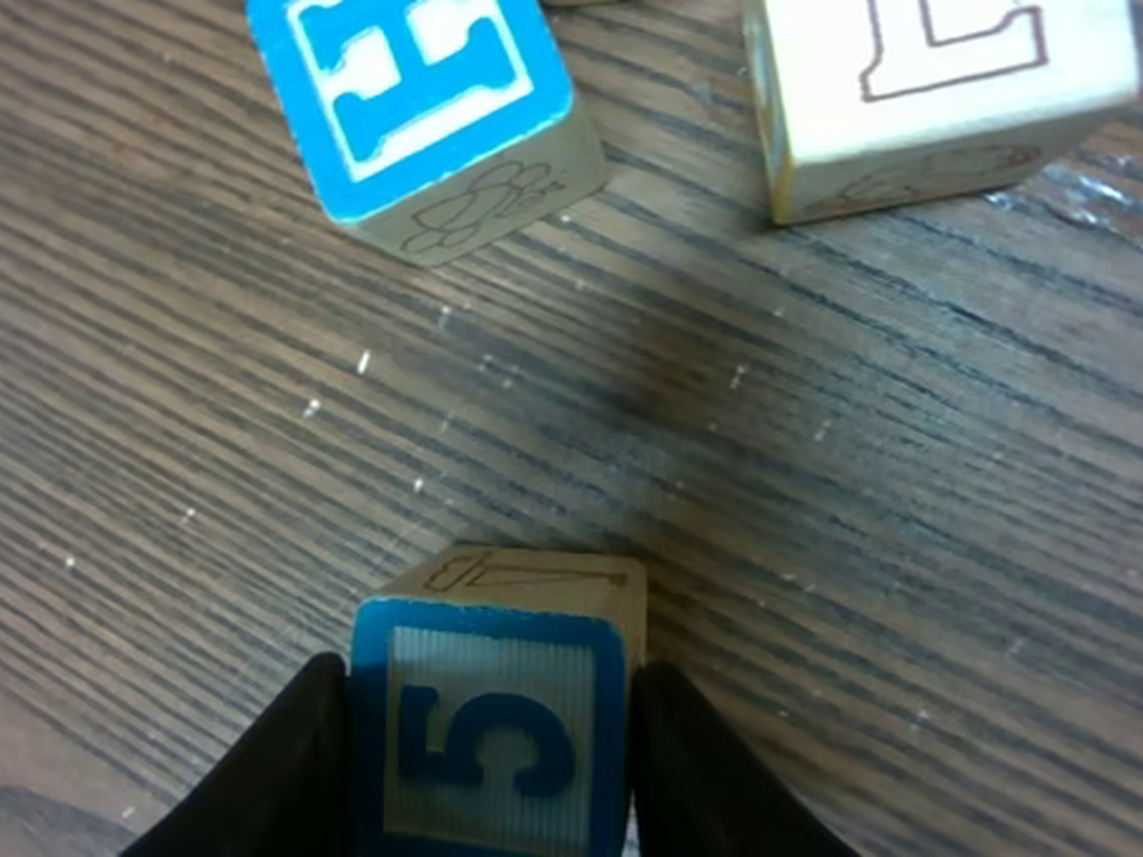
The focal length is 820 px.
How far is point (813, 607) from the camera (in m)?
0.108
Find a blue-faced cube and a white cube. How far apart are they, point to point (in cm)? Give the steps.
Blue-faced cube: pixel (437, 116), depth ~ 8.7 cm
White cube: pixel (943, 63), depth ~ 7.6 cm
Offset in the image plane ~ 4.9 cm
Depth offset = 8.7 - 7.6 = 1.1 cm
Distance = sqrt(offset in the image plane**2 + depth offset**2) = sqrt(4.9**2 + 1.1**2) = 5.0 cm
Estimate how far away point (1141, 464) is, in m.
0.099
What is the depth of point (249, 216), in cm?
12.7
